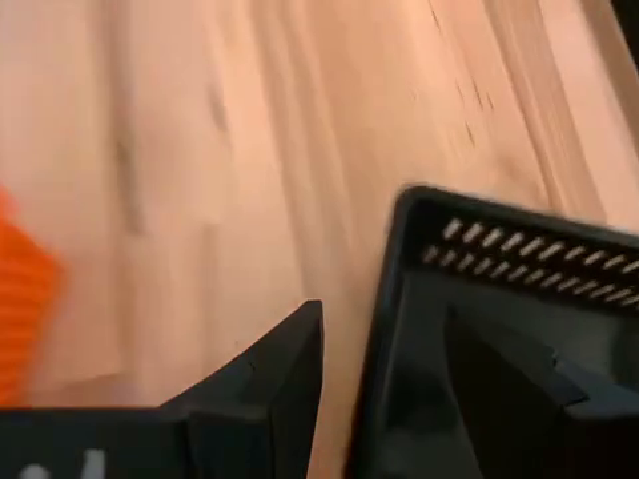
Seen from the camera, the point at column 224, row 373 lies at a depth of 6.8 centimeters.
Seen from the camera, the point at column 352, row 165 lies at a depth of 18.8 centimeters.
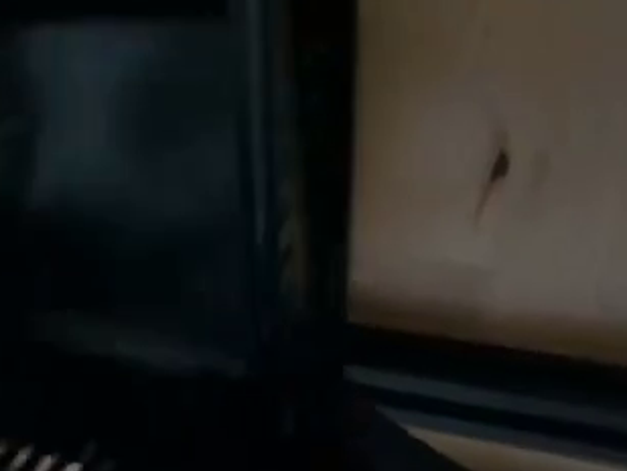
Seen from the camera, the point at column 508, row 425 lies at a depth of 20.0 centimeters.
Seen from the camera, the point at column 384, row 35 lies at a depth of 16.8 centimeters.
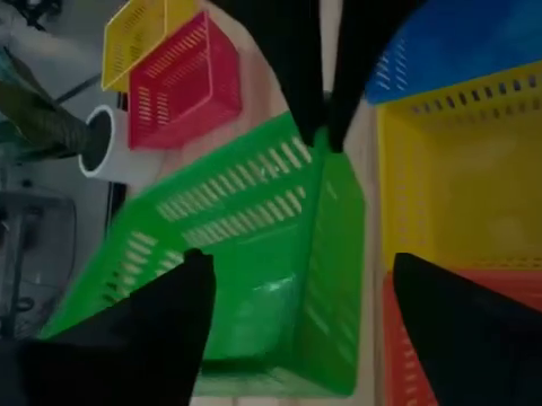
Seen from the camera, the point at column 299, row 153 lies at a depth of 17.8 centimeters.
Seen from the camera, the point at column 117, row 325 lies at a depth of 6.2 centimeters.
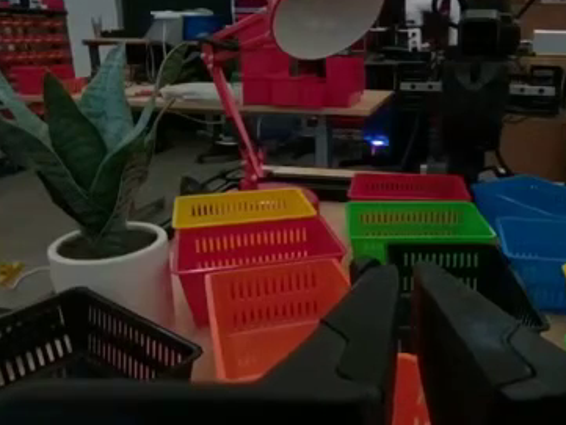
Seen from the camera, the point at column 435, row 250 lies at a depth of 50.5 centimeters.
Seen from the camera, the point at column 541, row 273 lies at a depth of 46.1 centimeters.
